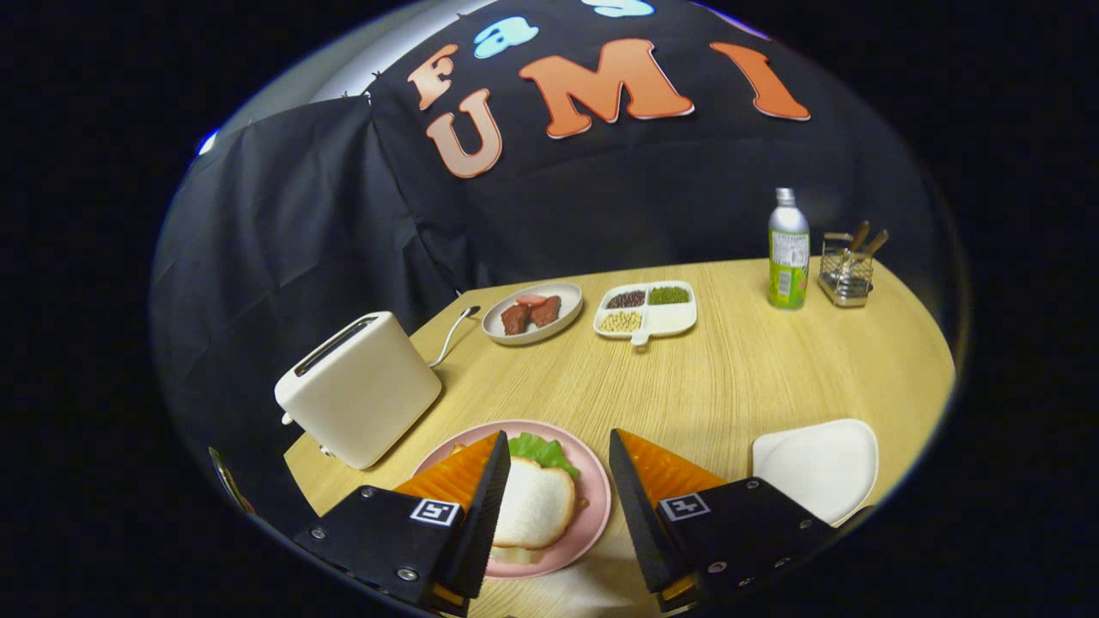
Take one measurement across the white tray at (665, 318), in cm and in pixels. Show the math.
Physical size ≈ 16.7 cm
Edges: (594, 319), (697, 308)
Size in pixels = sqrt((697 - 594)^2 + (319 - 308)^2) = 104 px
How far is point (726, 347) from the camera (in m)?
0.317
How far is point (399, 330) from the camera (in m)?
0.341
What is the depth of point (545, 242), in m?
0.837
